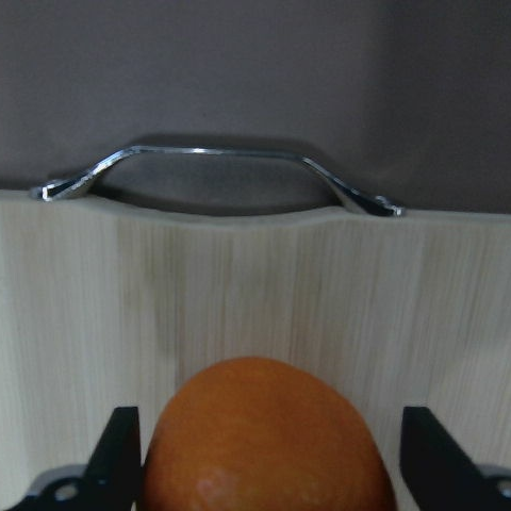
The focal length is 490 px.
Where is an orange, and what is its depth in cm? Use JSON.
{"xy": [257, 435], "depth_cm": 12.0}
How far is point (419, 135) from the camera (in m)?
0.147
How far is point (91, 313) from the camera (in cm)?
17.0
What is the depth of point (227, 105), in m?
0.149
